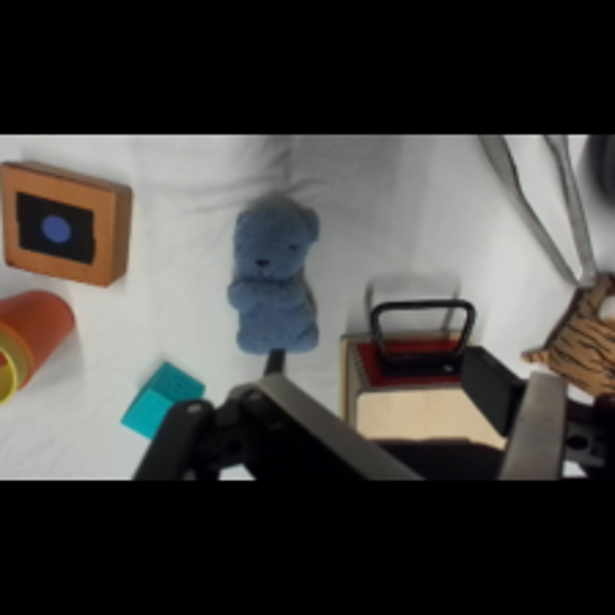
Question: Give the pixel coordinates of a blue stuffed bear.
Answer: (273,275)

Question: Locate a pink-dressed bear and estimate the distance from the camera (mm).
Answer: pink-dressed bear not visible

